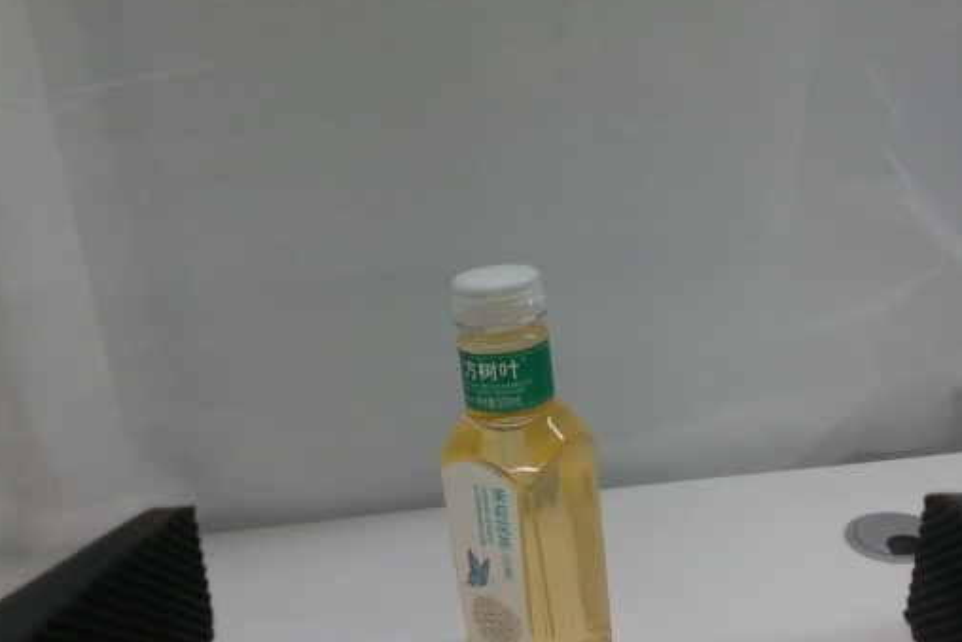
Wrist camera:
Suppose the small grey round grommet at (883, 533) gets flicked horizontally so it leaves the picture as soon as possible. Does it go right or left?
right
Which side edge of the image does the bottle at (517, 463) manage to be nearer to than the small grey round grommet at (883, 533), left or right?
left
